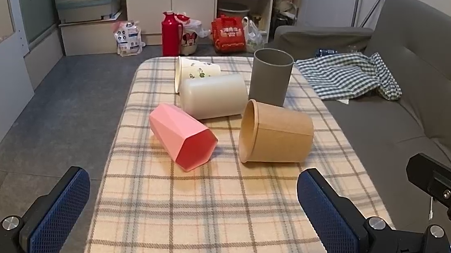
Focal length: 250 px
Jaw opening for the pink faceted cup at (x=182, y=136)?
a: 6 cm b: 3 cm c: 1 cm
a: 6 cm
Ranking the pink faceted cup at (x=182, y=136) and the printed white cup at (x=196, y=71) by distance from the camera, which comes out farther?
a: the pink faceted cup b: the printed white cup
b: the printed white cup
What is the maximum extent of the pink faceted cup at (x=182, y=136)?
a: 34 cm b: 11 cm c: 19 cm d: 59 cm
b: 11 cm
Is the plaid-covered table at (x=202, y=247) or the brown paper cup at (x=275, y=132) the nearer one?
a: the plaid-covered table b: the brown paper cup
a: the plaid-covered table
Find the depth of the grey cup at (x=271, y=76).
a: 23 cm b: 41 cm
b: 41 cm
